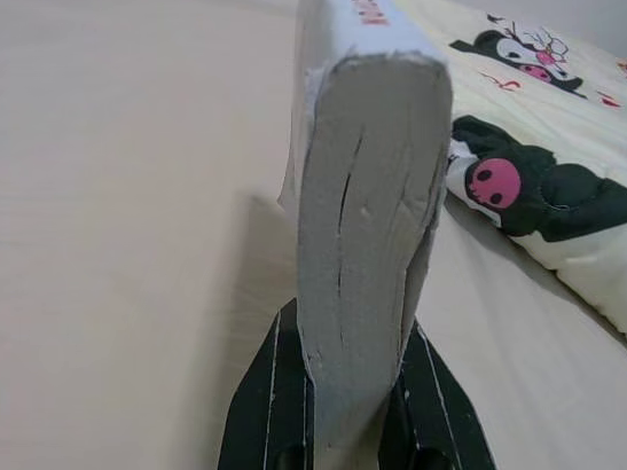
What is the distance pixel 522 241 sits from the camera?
13.83 inches

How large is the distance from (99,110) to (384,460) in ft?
1.304

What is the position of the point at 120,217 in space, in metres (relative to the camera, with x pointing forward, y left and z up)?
(0.289, 0.120, 0.011)

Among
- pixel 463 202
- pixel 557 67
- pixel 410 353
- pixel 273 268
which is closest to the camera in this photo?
pixel 410 353

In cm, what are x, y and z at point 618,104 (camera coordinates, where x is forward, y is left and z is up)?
(64.9, -42.4, 18.1)

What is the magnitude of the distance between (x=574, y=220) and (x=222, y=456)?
1.084 feet

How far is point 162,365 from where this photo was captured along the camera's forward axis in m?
0.215

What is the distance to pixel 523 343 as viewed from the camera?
289 millimetres

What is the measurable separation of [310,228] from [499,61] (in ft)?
2.454

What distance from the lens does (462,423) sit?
68 millimetres

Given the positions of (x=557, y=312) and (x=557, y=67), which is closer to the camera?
(x=557, y=312)

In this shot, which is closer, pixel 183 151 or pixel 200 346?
pixel 200 346

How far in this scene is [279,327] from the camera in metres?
0.082

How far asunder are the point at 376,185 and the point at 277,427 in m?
0.036

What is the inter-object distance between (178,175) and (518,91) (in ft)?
1.336

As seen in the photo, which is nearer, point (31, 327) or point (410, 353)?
point (410, 353)

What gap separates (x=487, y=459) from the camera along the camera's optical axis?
0.211 ft

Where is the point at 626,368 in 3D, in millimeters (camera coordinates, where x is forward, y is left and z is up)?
(289, -193, -82)

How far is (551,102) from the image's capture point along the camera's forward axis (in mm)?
524

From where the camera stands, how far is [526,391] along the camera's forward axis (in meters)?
0.261

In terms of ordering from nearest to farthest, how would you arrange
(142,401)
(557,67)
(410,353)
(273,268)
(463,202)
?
(410,353) < (142,401) < (273,268) < (463,202) < (557,67)

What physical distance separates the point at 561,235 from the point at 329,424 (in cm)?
31.3

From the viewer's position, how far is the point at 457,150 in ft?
1.291
